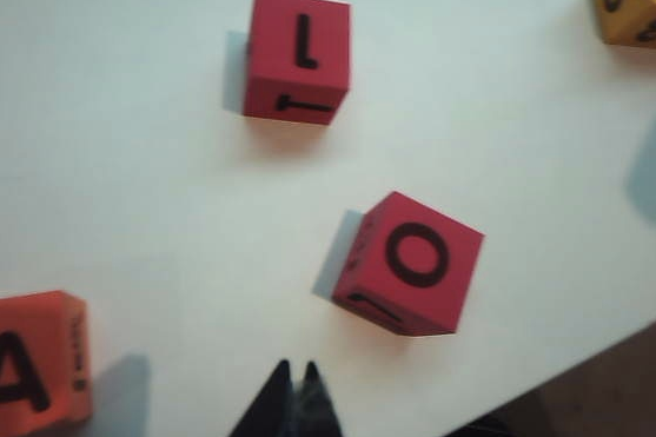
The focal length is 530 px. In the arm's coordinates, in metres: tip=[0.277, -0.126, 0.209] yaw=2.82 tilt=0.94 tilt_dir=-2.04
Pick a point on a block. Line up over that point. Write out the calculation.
Block: pixel (19, 375)
Where the gripper would land: (249, 395)
Offset right in the image ≈ -0.086 m
Offset up in the image ≈ 0.004 m
Image right, in the arm's axes = (cos(yaw), sin(yaw)) = (cos(2.82), sin(2.82)) = (-0.949, 0.316)
Image up, in the arm's axes = (-sin(yaw), cos(yaw)) = (-0.316, -0.949)
Move = offset right * image right + offset up * image up = -0.086 * (-0.949, 0.316) + 0.004 * (-0.316, -0.949) = (0.080, -0.031) m
Target = tip + move = (0.277, -0.126) + (0.080, -0.031) = (0.357, -0.157) m
Length of the move = sqrt(0.080^2 + (-0.031)^2) = 0.086 m
Lined up before moving (within 0.02 m)? 0.086 >= 0.02, so no
